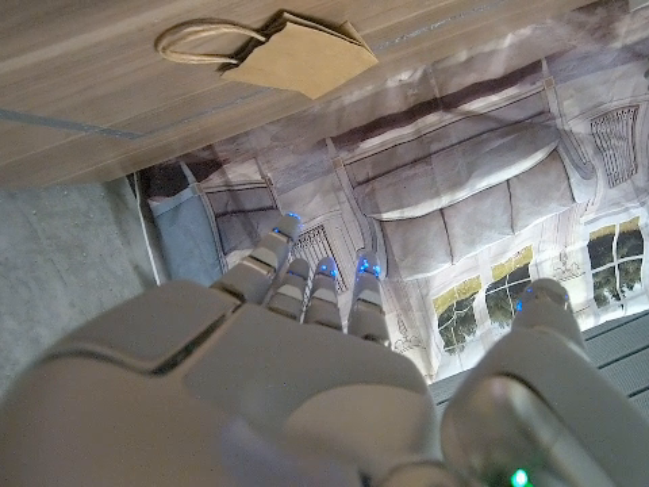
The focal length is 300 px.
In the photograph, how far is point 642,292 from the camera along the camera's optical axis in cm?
84.5

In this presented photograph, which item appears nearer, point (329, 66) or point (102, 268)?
point (329, 66)

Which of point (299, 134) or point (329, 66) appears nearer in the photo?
point (329, 66)

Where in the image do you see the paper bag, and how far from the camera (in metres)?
(284, 50), 0.319 metres

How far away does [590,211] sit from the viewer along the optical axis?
780mm

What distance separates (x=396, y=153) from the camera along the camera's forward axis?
0.70 m

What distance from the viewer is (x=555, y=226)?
30.88 inches

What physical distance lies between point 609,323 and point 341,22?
7.539 ft

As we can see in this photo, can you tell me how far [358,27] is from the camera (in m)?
0.36

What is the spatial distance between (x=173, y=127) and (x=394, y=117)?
46.1 centimetres

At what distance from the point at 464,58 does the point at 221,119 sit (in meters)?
0.57

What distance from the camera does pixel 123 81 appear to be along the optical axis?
1.020ft

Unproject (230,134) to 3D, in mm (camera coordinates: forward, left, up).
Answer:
(711, 204, 224)

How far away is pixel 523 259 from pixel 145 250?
1012 millimetres

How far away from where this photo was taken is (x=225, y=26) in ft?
0.86

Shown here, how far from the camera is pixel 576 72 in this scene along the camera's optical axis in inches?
28.70

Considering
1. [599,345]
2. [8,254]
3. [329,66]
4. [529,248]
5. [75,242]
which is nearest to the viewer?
[329,66]

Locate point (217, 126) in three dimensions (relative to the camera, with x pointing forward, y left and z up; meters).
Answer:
(0.595, 0.195, 0.200)
